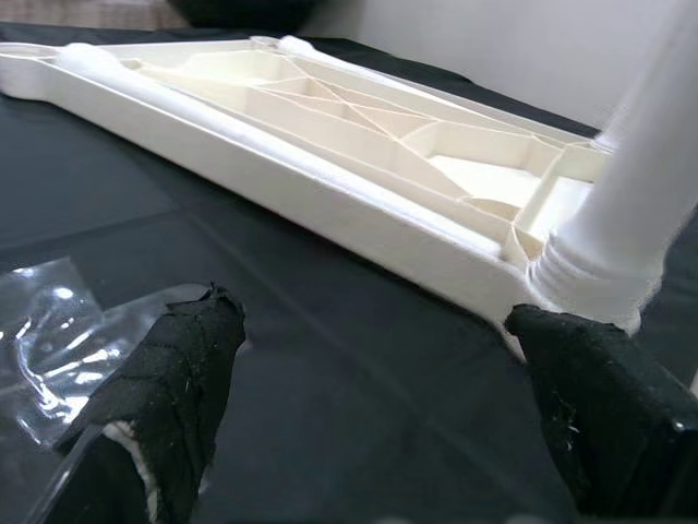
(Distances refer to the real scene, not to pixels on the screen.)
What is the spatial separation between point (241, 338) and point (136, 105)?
0.898 ft

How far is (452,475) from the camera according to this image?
150 millimetres

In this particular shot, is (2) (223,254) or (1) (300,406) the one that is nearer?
(1) (300,406)

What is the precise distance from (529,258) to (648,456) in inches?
6.37

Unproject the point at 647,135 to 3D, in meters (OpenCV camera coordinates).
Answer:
(0.112, -0.049, 0.169)

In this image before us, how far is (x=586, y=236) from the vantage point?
0.628 ft

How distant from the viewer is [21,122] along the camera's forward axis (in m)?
0.322

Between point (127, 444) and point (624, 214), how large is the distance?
0.192 metres

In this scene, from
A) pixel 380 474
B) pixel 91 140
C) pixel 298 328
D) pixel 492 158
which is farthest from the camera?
pixel 492 158

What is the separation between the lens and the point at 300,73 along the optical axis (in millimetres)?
486

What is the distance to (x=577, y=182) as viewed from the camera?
1.111ft

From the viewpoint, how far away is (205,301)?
0.087 m

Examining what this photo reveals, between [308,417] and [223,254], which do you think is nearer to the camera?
[308,417]

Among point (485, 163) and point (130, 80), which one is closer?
point (130, 80)

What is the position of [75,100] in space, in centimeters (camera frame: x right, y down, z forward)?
(-21.0, -12.2, 32.9)

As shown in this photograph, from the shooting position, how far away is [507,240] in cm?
21.8

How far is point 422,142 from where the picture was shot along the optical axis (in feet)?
1.262

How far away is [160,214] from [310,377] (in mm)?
143

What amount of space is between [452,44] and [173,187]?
2.322 ft

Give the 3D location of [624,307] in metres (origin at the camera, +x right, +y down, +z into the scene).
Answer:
(0.114, 0.018, 0.188)

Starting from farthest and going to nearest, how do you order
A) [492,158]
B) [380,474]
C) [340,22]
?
[340,22], [492,158], [380,474]

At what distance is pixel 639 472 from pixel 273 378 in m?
0.132

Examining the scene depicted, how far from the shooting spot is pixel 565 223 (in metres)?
0.197
